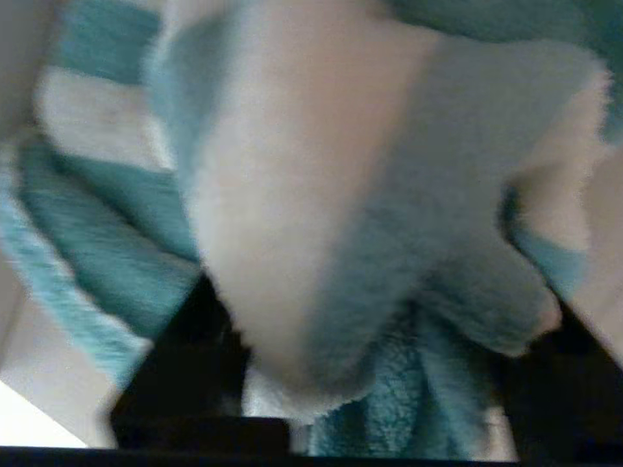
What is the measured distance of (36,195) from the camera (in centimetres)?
13.8

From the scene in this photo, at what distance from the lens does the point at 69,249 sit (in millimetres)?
135

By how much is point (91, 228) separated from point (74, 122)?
35 millimetres

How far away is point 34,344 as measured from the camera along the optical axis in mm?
221

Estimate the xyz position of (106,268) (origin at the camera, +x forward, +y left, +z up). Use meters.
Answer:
(0.133, 0.064, -0.011)

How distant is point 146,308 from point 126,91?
0.225 ft

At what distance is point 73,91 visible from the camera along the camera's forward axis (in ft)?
0.46

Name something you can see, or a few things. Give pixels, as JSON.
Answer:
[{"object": "cloth", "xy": [324, 161]}]

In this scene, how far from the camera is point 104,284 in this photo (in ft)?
0.44

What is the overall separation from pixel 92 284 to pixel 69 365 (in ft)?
0.37

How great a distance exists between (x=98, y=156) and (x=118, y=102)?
0.02 m

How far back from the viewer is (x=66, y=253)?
135 millimetres

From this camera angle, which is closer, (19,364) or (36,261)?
(36,261)

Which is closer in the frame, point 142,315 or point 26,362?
point 142,315

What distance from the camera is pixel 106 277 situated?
134mm

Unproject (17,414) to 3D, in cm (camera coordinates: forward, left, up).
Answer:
(23.1, 15.9, -9.9)

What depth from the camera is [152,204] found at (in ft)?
0.44
